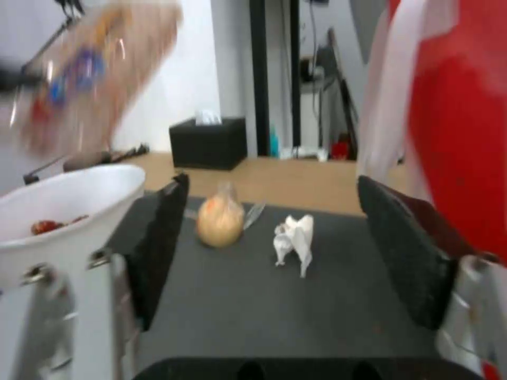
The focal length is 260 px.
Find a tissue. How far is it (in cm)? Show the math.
Position in the image: (294, 239)
Edge pixels: (273, 244), (310, 246)
Size in the image = √((310 - 273)² + (246 - 244)²) = 37 px
Actual size ≈ 5.5 cm
Depth = focal length × actual size / size in the image = 260 × 5.5 / 37 = 38.6 cm
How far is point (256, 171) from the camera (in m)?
0.729
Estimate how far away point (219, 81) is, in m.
0.876
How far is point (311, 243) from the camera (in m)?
0.420
